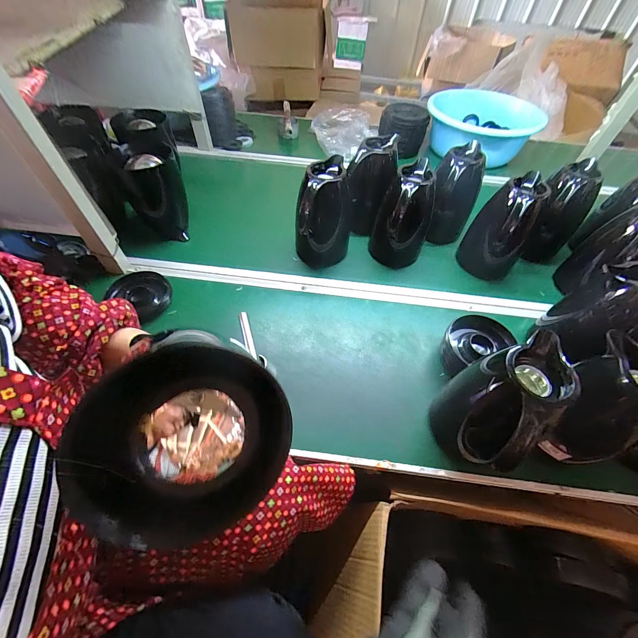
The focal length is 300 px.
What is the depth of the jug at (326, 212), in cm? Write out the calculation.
Endpoints: (324, 160), (324, 268)
Real span ≈ 24.2 cm
Span in pixels = 268 - 160 = 108 px
Depth = focal length × real span / span in pixels = 300 × 24.2 / 108 = 67.2 cm
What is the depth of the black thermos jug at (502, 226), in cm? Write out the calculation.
Endpoints: (537, 171), (474, 277)
Real span ≈ 27.5 cm
Span in pixels = √((537 - 474)² + (277 - 171)²) = 123 px
Depth = focal length × real span / span in pixels = 300 × 27.5 / 123 = 67.1 cm
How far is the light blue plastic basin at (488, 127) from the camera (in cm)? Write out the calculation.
Endpoints: (427, 100), (543, 129)
Real span ≈ 41.5 cm
Span in pixels = √((543 - 427)² + (129 - 100)²) = 120 px
Depth = focal length × real span / span in pixels = 300 × 41.5 / 120 = 103.8 cm
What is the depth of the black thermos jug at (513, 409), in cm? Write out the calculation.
Endpoints: (443, 452), (559, 338)
Real span ≈ 22.5 cm
Span in pixels = √((559 - 443)² + (452 - 338)²) = 163 px
Depth = focal length × real span / span in pixels = 300 × 22.5 / 163 = 41.4 cm
